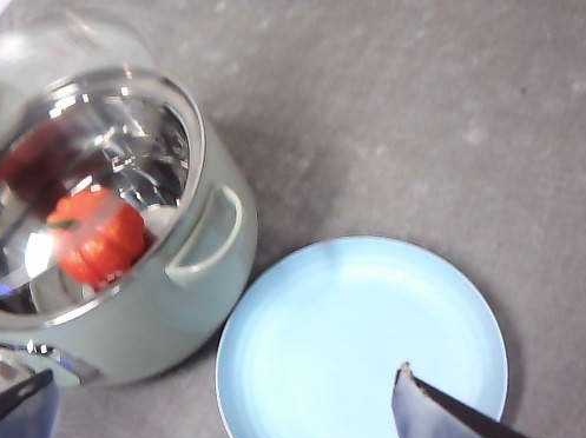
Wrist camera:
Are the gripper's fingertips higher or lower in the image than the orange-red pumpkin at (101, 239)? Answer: lower
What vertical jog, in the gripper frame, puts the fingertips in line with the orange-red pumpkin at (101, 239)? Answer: 4.3 cm down
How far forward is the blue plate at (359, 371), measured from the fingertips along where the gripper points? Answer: 22.5 cm
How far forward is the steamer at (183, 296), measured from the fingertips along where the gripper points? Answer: 22.7 cm
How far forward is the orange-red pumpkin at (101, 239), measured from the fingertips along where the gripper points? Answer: 27.0 cm
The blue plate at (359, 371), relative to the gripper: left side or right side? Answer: right
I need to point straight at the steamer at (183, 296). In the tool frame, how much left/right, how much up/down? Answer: 3.0 cm left, 7.2 cm down
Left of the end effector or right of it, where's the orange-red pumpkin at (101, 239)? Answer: left
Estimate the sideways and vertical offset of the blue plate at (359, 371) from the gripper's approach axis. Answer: 9.8 cm right, 13.1 cm down
